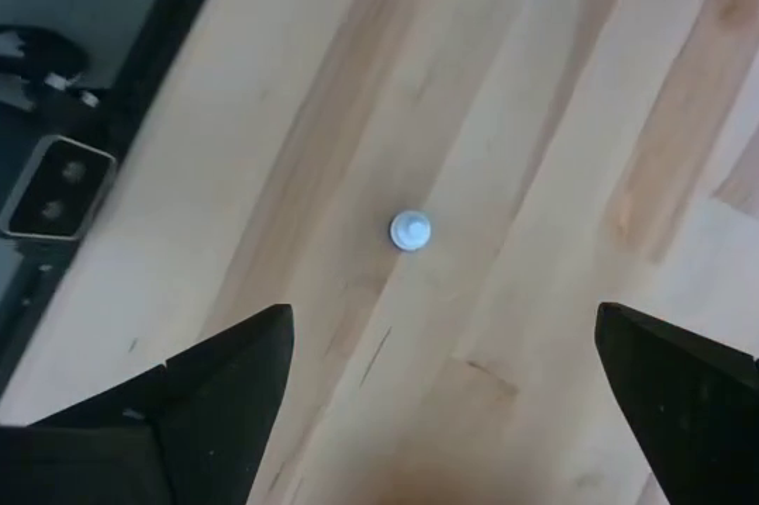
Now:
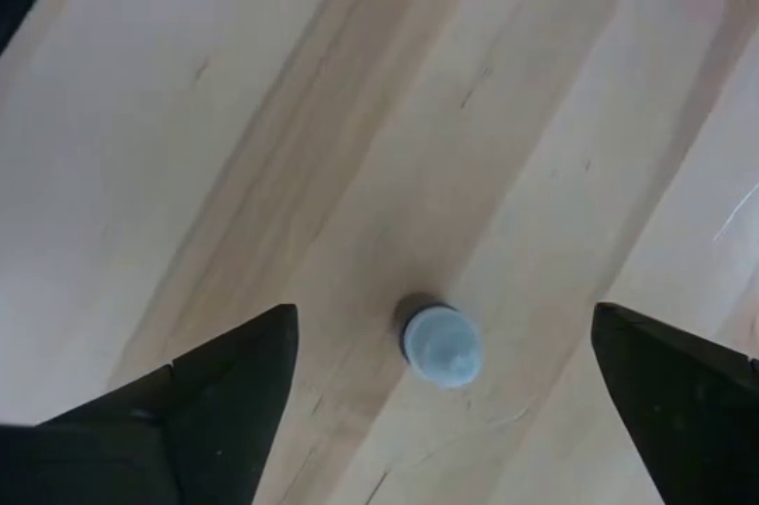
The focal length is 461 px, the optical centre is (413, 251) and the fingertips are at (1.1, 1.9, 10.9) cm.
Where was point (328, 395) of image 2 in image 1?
[350, 281]
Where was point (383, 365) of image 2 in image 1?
[383, 260]
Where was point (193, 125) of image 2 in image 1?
[262, 127]
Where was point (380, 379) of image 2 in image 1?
[382, 268]
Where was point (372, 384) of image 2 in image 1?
[377, 272]
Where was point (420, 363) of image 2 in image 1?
[399, 240]
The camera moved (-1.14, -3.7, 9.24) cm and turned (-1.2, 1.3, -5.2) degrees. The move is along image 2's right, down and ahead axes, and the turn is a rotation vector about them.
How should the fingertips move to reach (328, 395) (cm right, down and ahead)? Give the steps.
Match in image 1: (350, 281)
Lens distortion: small
With the camera's turn undone = (350, 281) rotated by (1.2, -1.3, 5.2) degrees = (337, 265)
Parallax in y = 265 - 395 = -130 px
Pixels from centre = 265 - 251 = 14 px
Depth = (focal length * move down - pixels from centre * move ahead) / parallax = (461 * (-3.7) - 14 * 9.24) / (-130) = (-1705.7 - 129.36) / (-130) = -1835.06 / (-130) = 14.1 cm
Right of the camera = (x - centre x) * depth / focal length = (328 - 413) * 14.1 / 461 = -2.6 cm
Down from the camera = (y - centre y) * depth / focal length = (395 - 251) * 14.1 / 461 = 4.4 cm
Offset = (right, down, depth) - fingertips = (-2.6, 4.4, 14.1) - (1.1, 1.9, 10.9) = (-3.7, 2.5, 3.2) cm
Between the fingers? no
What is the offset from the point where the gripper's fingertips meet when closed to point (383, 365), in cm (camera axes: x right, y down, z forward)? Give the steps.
Match in image 1: (383, 260)
Lens distortion: small
With the camera's turn undone = (383, 260) rotated by (1.2, -1.3, 5.2) degrees = (372, 247)
Parallax in y = 247 - 365 = -118 px
Pixels from centre = 247 - 251 = -4 px
Depth = (focal length * move down - pixels from centre * move ahead) / parallax = (461 * (-3.7) - (-4) * 9.24) / (-118) = (-1705.7 - (-36.96)) / (-118) = -1668.74 / (-118) = 14.1 cm
Right of the camera = (x - centre x) * depth / focal length = (383 - 413) * 14.1 / 461 = -0.9 cm
Down from the camera = (y - centre y) * depth / focal length = (365 - 251) * 14.1 / 461 = 3.5 cm
Offset = (right, down, depth) - fingertips = (-0.9, 3.5, 14.1) - (1.1, 1.9, 10.9) = (-2.0, 1.6, 3.2) cm
Between the fingers? no
